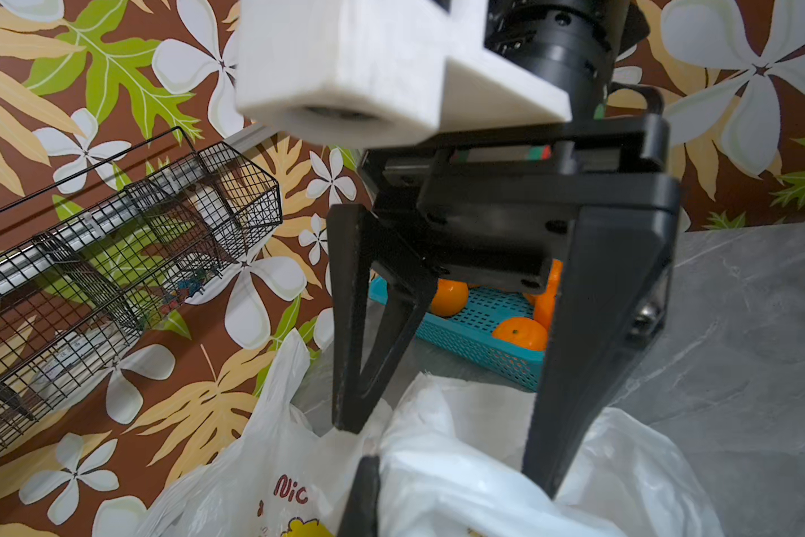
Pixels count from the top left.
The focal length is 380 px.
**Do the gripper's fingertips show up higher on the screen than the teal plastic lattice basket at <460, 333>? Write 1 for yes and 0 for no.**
0

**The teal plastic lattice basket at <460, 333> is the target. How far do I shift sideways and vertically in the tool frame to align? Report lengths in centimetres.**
right by 10.3 and down by 19.2

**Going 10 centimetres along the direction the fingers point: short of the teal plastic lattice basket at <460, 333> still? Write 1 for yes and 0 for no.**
1

